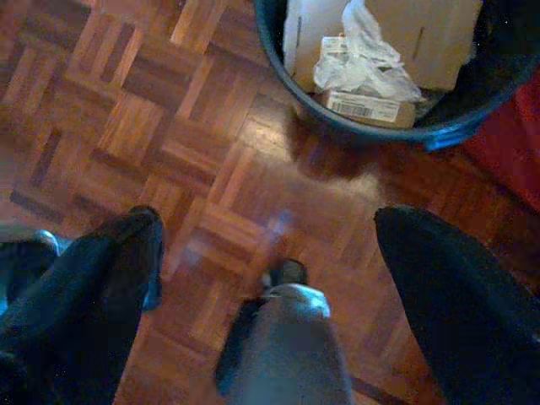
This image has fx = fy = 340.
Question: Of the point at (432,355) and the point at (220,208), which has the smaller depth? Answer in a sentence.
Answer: It looks like the point at (432,355) is nearer.

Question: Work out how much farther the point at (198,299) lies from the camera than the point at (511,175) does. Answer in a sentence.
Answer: The point at (198,299) sits 10.5cm further back.

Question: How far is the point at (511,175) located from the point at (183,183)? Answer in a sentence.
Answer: It's about 55.3cm.

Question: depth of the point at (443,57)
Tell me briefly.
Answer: 40.3cm from the camera.

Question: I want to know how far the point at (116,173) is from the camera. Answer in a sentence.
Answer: It's about 65.4cm away.

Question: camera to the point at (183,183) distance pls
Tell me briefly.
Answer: About 64.2cm.

